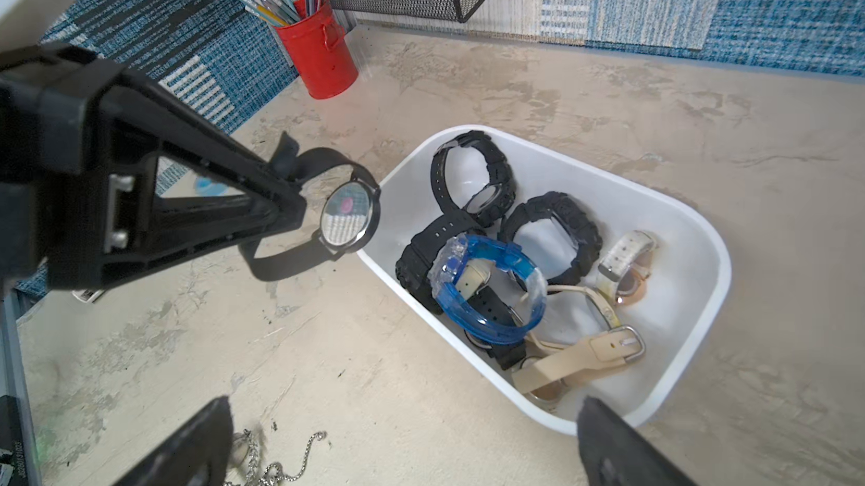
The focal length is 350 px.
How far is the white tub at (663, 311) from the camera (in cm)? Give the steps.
True span ≈ 25.1 cm
Edges: (386, 176), (689, 360)
Apparent span = √((689 − 386)² + (360 − 176)²) = 354 px
Depth = focal length × true span ÷ apparent span = 350 × 25.1 ÷ 354 = 24.8 cm
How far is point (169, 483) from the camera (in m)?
0.071
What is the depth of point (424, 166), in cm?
35.7
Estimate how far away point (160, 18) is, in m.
0.557
